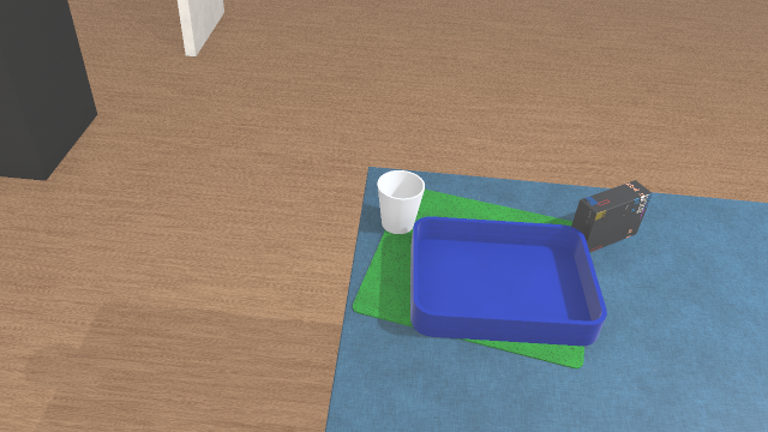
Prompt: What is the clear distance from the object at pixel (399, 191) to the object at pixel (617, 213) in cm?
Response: 25.4

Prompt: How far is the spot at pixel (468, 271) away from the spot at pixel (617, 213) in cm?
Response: 26.5

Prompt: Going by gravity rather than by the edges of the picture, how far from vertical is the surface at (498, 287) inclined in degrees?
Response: 90

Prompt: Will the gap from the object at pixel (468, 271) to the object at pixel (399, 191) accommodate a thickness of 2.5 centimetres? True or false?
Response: false

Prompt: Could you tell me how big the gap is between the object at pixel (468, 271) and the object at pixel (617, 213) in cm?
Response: 0.8

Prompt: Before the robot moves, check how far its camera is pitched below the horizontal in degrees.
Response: 40

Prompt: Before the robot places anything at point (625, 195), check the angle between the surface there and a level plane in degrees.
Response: 1

